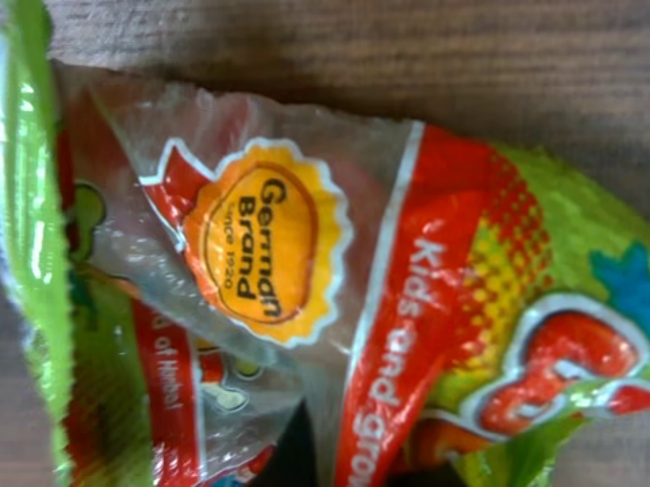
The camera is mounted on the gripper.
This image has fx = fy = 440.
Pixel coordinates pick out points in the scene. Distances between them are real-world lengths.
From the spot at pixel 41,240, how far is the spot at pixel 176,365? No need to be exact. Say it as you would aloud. three centimetres
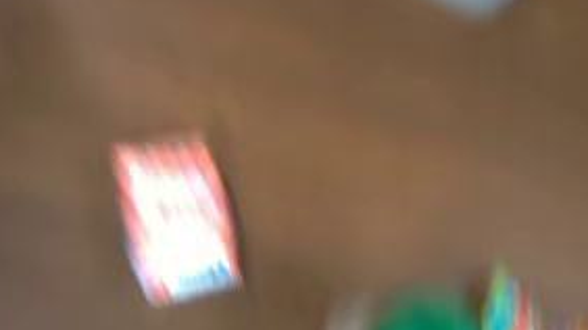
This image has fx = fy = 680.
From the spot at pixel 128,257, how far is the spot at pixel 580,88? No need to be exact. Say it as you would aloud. thirty-five centimetres
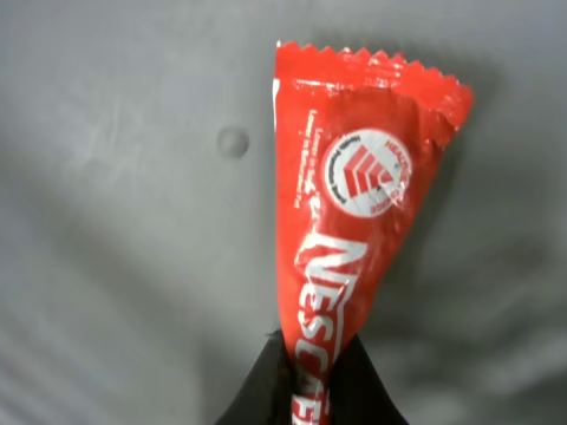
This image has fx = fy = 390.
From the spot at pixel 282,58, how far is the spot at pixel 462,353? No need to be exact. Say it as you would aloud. eleven centimetres
